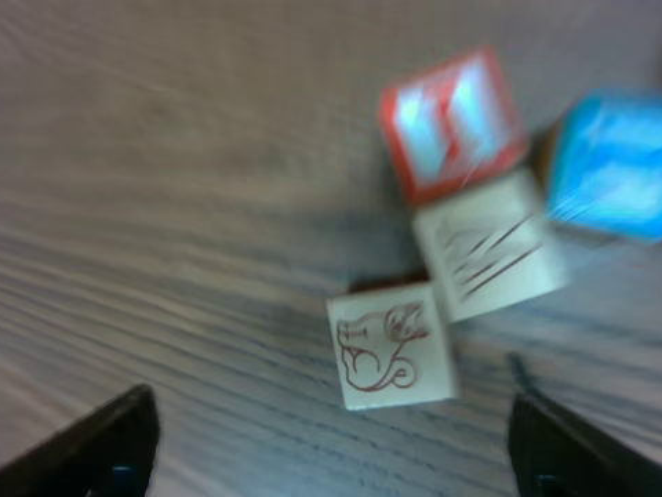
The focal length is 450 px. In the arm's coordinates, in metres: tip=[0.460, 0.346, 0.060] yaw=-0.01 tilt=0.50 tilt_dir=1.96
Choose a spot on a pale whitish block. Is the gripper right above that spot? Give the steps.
Pale whitish block: pixel (385, 322)
Going straight down, the gripper lands at: (352, 378)
Gap right in the picture ≈ 0.009 m
Gap up in the picture ≈ 0.016 m
Picture right, in the arm's axes = (cos(yaw), sin(yaw)) = (cos(-0.01), sin(-0.01)) = (1.000, -0.010)
Picture up, in the arm's axes = (-sin(yaw), cos(yaw)) = (0.010, 1.000)
Move = gap right × picture right + gap up × picture up = 0.009 × (1.000, -0.010) + 0.016 × (0.010, 1.000) = (0.009, 0.016) m
Goal = tip + move = (0.460, 0.346) + (0.009, 0.016) = (0.469, 0.362) m
Distance to move = √(0.009² + 0.016²) = 0.018 m
Lined up (within 0.02 m)? 0.018 < 0.02, so yes
